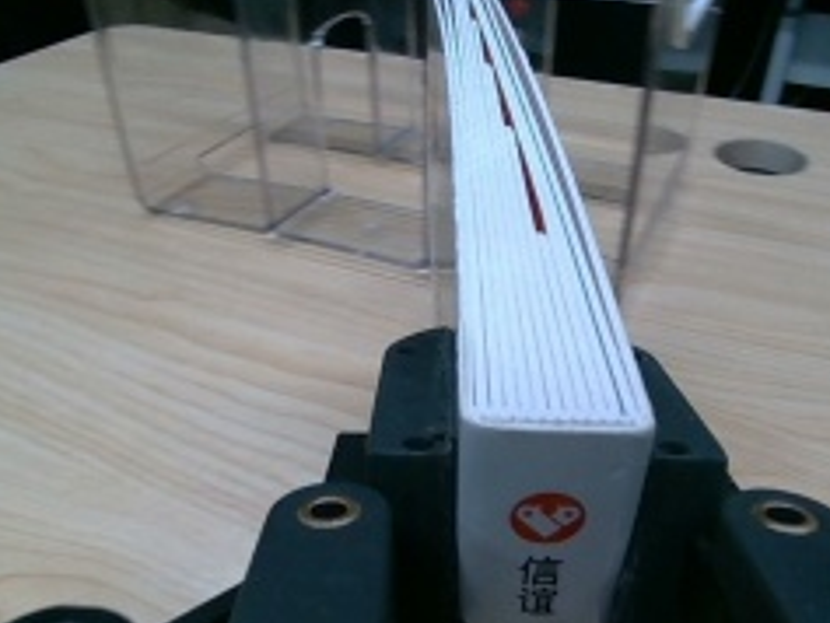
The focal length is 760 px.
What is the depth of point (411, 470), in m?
0.077
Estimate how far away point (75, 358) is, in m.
0.287
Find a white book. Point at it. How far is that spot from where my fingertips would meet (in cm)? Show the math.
Where the fingertips would meet: at (510, 415), depth ≈ 11.2 cm
White book: at (551, 397), depth ≈ 6.9 cm
Ahead = object depth - fingertip depth = 6.9 - 11.2 = -4.3 cm
Right of the fingertips ≈ 0.0 cm
Down from the fingertips ≈ -0.4 cm
Straight-line distance = √(ahead² + right² + down²) = √((-4.3)² + 0.0² + (-0.4)²) = 4.3 cm
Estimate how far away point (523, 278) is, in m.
0.084
